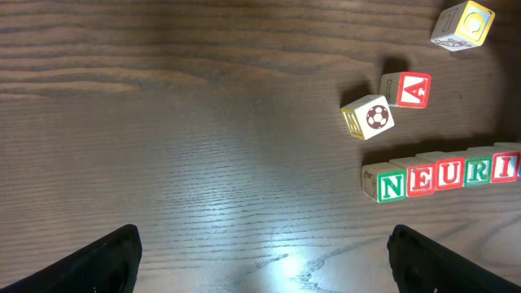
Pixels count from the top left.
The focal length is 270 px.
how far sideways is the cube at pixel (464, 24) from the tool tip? Right 17.6 centimetres
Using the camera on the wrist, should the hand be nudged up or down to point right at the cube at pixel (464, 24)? Up
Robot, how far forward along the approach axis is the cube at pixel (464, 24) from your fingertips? ~18.1 centimetres
